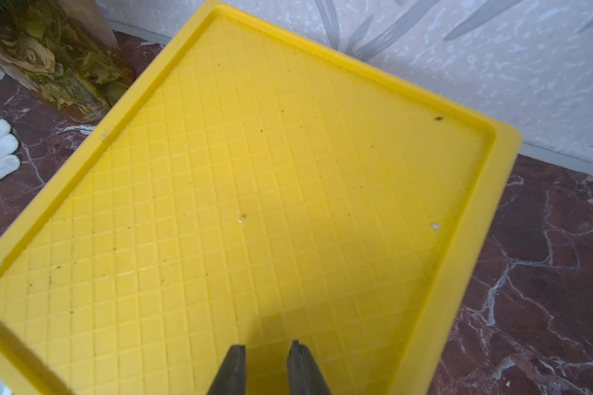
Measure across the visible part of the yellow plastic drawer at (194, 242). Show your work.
True size ~ 18.8 cm
Endpoints: (50, 181), (442, 347)
Size in the image = sqrt((442 - 50)**2 + (347 - 181)**2) = 426 px
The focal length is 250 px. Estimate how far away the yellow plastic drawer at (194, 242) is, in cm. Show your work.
Depth = focal length * true size / size in the image = 250 * 18.8 / 426 = 11.0 cm
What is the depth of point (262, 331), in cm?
10.1
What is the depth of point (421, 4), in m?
0.287
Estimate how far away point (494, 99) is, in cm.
34.2
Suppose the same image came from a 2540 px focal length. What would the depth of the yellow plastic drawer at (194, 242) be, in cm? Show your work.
Depth = focal length * true size / size in the image = 2540 * 18.8 / 426 = 112.1 cm
